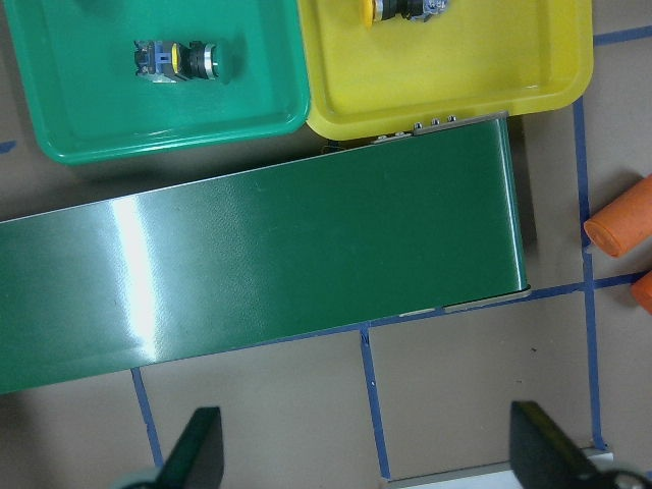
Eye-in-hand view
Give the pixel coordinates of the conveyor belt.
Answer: (132, 276)
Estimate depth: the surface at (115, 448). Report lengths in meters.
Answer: 0.520 metres.
